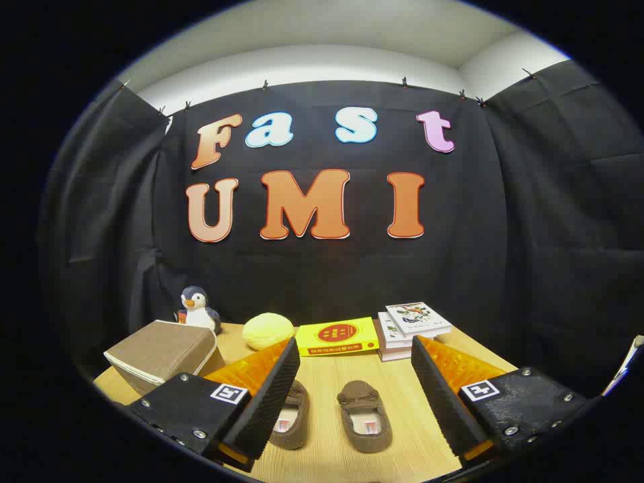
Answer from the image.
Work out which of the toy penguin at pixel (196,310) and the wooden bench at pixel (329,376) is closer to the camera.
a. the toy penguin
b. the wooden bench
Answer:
b
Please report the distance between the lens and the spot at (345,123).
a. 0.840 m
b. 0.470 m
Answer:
a
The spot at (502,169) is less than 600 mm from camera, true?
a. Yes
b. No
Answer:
b
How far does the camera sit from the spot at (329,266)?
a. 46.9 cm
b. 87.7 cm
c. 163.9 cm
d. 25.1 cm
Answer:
b
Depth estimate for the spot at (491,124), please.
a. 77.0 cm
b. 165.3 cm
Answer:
a
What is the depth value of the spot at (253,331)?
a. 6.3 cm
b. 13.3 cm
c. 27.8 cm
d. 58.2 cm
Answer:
d
